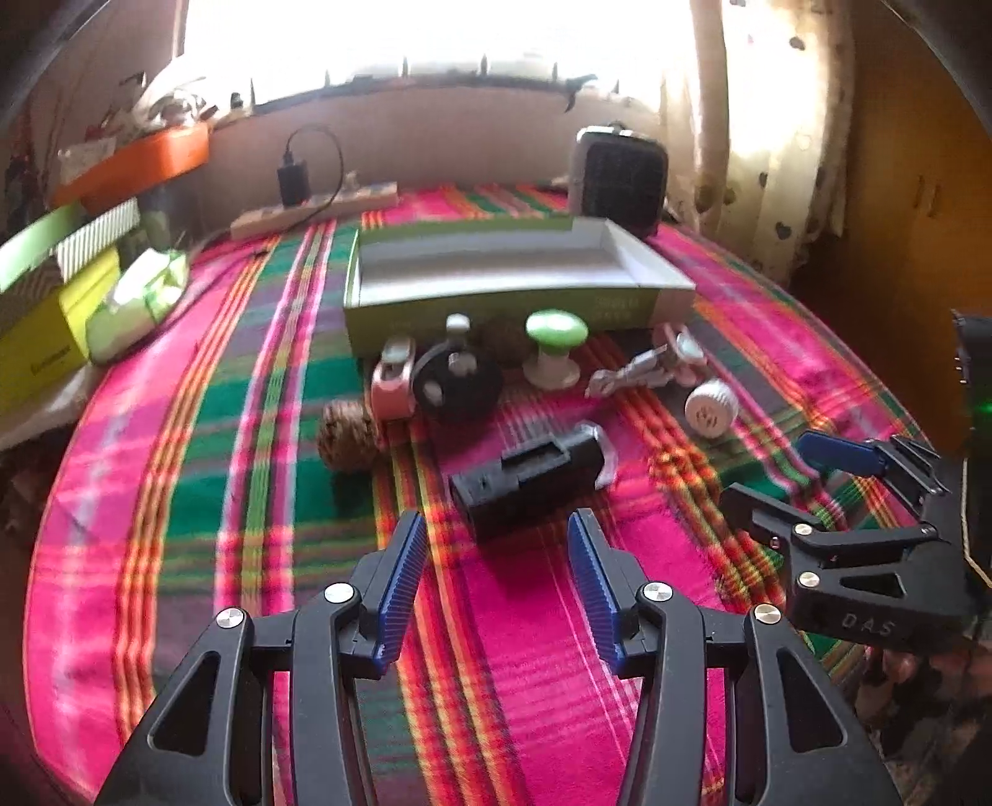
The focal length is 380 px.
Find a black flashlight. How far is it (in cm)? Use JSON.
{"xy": [527, 480], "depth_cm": 13.8}
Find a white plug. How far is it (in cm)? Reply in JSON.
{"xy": [712, 407], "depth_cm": 17.7}
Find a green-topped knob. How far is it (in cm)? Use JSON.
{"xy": [554, 346], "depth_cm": 19.1}
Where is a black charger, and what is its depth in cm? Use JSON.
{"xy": [294, 184], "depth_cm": 41.1}
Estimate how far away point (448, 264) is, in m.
0.312
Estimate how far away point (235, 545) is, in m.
0.131
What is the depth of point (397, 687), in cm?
10.1
